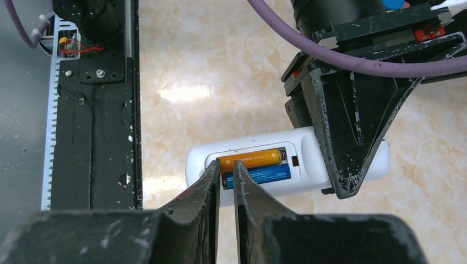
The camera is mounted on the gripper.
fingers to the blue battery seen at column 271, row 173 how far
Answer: approximately 3.0cm
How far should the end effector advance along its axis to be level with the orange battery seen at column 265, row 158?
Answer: approximately 0.6cm
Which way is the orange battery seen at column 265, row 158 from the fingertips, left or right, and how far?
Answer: 2.4cm to the right
